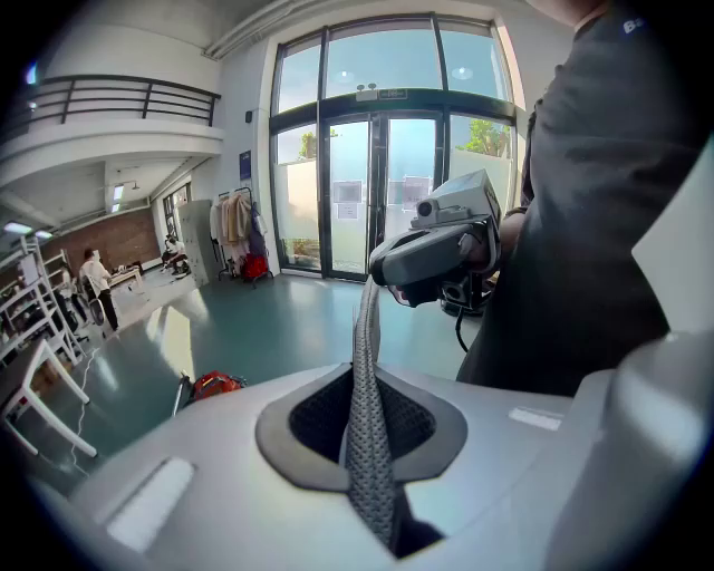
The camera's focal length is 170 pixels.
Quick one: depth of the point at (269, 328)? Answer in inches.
63.3 inches.

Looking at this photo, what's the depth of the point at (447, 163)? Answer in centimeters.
162.7 centimeters.

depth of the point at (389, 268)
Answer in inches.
4.7 inches.

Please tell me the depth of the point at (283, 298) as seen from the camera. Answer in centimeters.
216.3 centimeters.

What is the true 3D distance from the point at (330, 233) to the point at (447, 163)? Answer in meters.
1.838 meters.

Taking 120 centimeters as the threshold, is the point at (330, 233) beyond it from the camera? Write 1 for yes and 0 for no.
1

